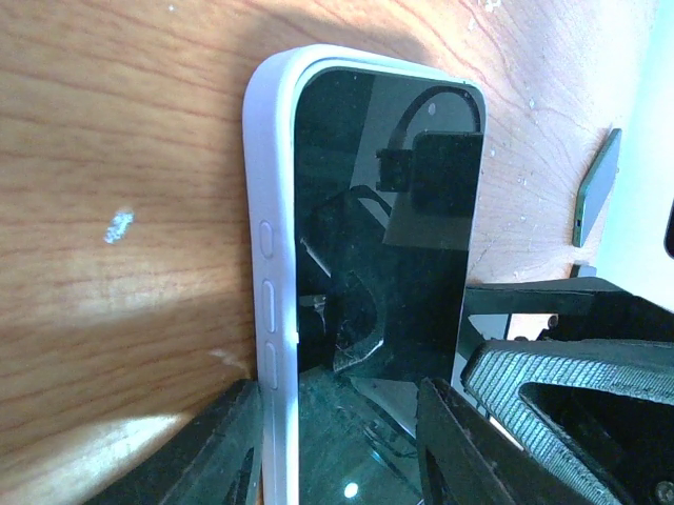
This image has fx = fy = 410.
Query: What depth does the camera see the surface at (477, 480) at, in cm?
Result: 6.2 cm
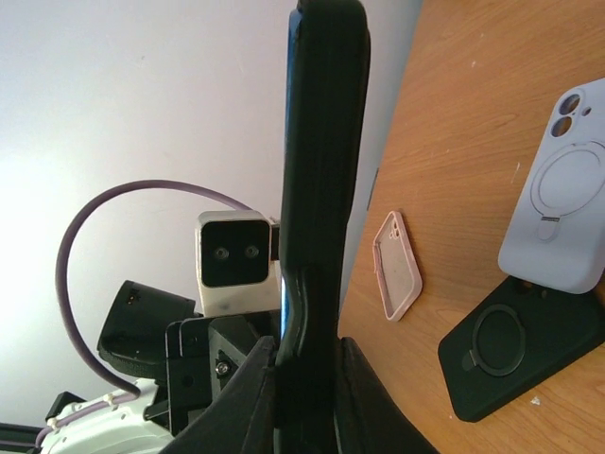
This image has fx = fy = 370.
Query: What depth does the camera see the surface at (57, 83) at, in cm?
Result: 62.6 cm
